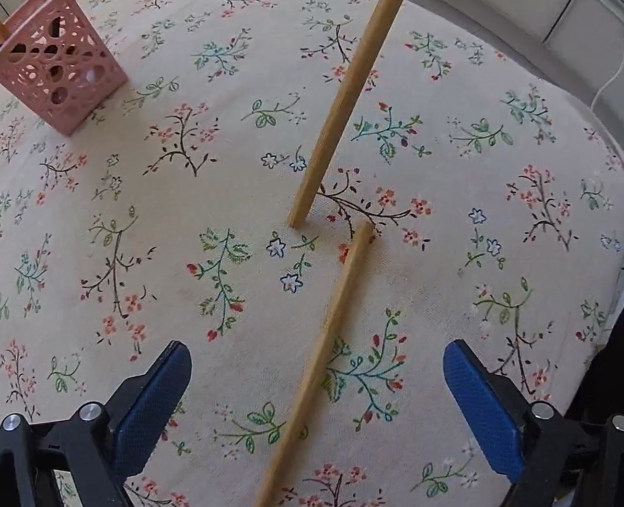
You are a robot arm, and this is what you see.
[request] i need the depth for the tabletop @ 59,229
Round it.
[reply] The distance between the camera and the tabletop @ 59,229 comes out to 0.16 m.
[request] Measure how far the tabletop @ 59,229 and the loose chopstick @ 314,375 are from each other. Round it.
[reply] Straight-line distance, the tabletop @ 59,229 to the loose chopstick @ 314,375: 0.18 m.
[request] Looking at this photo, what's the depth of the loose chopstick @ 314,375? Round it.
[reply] The image puts the loose chopstick @ 314,375 at a depth of 0.14 m.
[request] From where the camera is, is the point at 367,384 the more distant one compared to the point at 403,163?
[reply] no
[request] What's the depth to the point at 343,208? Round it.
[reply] The depth of the point at 343,208 is 0.16 m.
